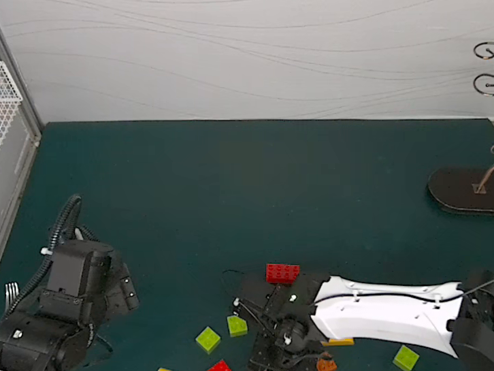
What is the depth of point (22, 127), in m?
1.23
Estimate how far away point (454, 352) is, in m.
0.47
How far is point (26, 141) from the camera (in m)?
1.24
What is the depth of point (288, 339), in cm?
62.4
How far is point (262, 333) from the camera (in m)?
0.79
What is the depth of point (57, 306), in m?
0.55
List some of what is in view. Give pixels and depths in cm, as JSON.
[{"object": "black metal hook stand", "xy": [461, 188], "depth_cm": 110.0}]
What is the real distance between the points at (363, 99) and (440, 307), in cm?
78.5
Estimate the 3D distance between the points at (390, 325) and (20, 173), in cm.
98.5
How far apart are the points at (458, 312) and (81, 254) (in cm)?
40.3
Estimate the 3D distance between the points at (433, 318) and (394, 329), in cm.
5.1
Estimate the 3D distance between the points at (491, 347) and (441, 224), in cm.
62.3
